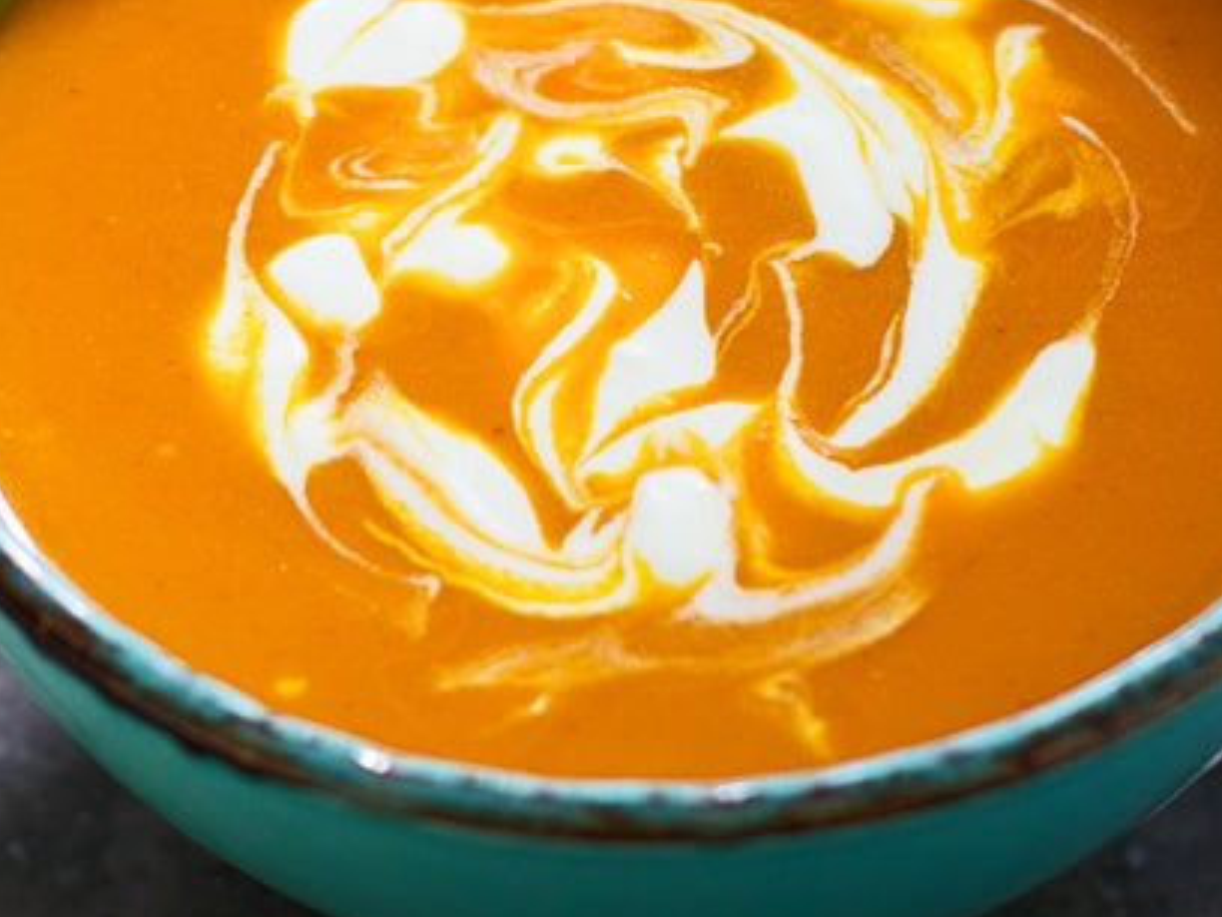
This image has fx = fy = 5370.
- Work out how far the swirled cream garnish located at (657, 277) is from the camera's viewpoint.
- Around 479 millimetres.
